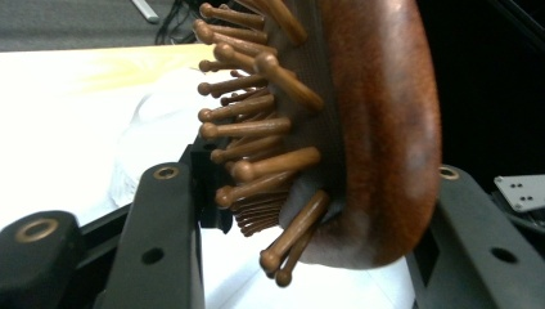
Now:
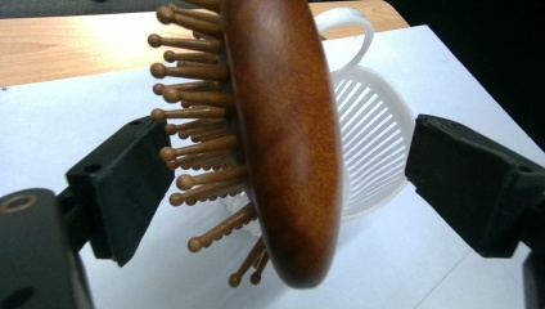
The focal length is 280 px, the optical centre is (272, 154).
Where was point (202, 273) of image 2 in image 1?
hidden
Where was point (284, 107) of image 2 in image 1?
moved
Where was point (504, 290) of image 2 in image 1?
hidden
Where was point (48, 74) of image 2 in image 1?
out of view
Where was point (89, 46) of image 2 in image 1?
out of view
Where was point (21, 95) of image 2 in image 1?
out of view
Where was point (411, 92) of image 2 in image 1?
hidden
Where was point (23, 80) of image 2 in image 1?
out of view
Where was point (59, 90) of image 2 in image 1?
out of view
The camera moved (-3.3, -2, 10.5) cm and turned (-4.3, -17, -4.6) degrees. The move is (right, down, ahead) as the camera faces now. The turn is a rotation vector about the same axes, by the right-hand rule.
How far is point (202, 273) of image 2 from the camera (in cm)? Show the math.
Same point in image 1: hidden, so can't triangulate
Depth ≈ 19.6 cm
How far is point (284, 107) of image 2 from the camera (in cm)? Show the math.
Same point in image 1: it moved, so can't triangulate
Depth ≈ 4.7 cm
